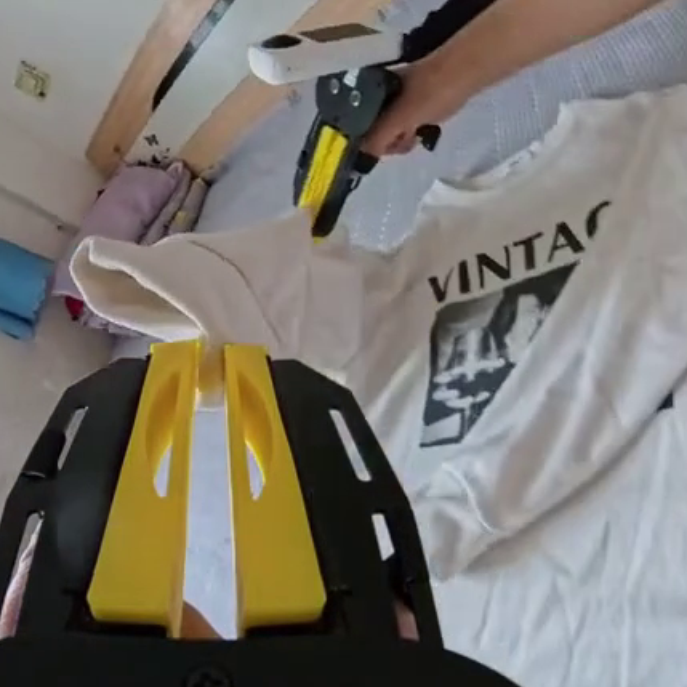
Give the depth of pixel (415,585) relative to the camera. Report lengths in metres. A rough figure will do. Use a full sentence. The camera sees pixel (415,585) at a depth of 0.07 metres.
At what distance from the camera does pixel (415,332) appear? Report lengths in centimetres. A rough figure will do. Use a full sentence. In this image, the depth of pixel (415,332) is roughly 55 centimetres.
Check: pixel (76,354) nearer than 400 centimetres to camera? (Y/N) Y
